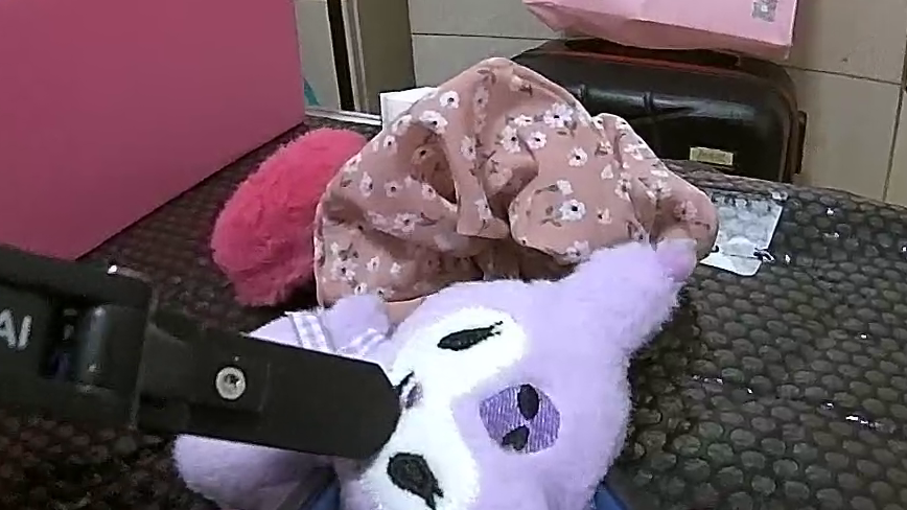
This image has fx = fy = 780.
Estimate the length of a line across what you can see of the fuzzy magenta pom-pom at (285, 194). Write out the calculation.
Physical span ≈ 6.1 cm
Edges: (243, 303), (310, 131)
Apparent span = √((310 − 243)² + (303 − 131)²) = 185 px
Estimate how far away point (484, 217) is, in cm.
19.0
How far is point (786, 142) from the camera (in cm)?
78.9
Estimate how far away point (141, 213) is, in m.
0.310
